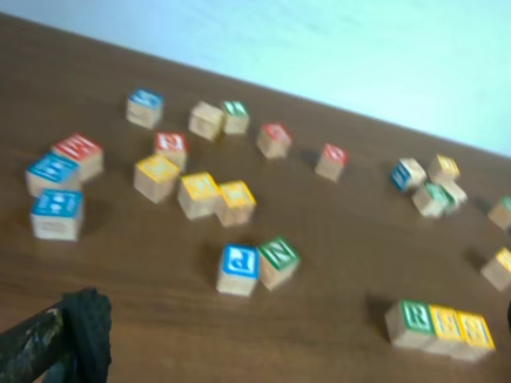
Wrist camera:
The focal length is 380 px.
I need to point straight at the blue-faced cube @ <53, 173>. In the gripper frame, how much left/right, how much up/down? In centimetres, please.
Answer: left: 22 centimetres, then down: 8 centimetres
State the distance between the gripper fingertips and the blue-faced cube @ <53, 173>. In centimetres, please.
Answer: roughly 32 centimetres
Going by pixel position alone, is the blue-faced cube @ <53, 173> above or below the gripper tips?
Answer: above
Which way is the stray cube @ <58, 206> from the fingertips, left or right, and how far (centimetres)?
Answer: left: 20 centimetres
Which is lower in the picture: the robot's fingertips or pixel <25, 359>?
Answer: pixel <25, 359>
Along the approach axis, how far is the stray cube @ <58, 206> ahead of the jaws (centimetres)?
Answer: roughly 20 centimetres
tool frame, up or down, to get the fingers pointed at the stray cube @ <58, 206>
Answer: down
